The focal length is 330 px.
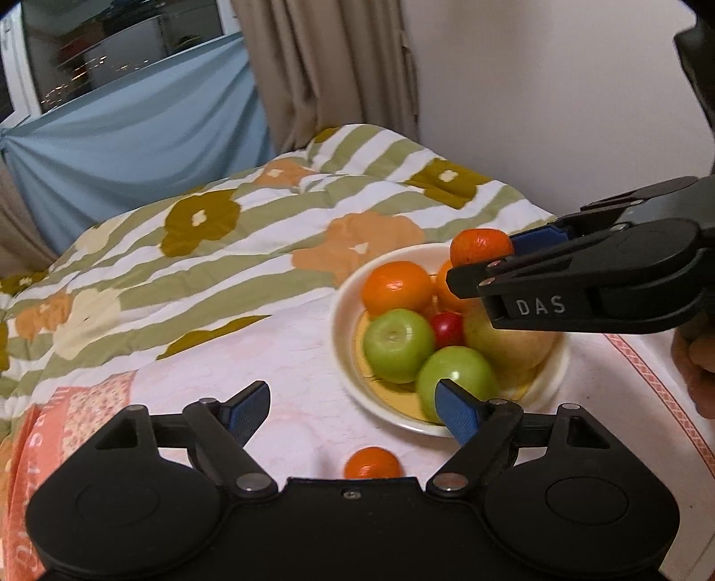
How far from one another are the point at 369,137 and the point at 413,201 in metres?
0.386

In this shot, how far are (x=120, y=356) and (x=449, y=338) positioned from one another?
26.57 inches

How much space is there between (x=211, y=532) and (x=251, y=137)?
58.83 inches

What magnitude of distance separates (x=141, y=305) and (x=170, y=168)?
82.9 cm

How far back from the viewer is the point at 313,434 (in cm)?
23.5

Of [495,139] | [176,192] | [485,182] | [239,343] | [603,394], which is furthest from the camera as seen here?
[176,192]

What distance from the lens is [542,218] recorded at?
631 millimetres

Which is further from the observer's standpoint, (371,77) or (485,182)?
(371,77)

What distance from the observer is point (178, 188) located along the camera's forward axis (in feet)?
4.006

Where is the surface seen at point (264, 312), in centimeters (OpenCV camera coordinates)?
(-16.1, 0.1, 59.7)

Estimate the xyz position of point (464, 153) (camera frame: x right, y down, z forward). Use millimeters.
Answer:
(431, -614, 1139)

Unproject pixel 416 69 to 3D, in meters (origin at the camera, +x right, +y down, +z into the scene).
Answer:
(0.263, -0.991, 1.089)

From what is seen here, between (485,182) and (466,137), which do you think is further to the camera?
(466,137)

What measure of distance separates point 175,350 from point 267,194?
18.01 inches

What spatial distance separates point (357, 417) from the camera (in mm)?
242

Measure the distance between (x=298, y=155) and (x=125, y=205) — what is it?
0.789 metres

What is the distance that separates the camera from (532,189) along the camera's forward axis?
921 millimetres

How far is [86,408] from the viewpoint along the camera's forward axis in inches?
10.51

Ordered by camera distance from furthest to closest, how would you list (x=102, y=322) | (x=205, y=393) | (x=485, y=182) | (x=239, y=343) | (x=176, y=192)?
1. (x=176, y=192)
2. (x=485, y=182)
3. (x=102, y=322)
4. (x=239, y=343)
5. (x=205, y=393)

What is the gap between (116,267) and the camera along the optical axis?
0.770 meters

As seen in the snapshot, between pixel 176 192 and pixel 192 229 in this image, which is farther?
pixel 176 192

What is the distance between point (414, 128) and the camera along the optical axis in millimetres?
1298

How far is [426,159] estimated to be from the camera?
0.923 metres
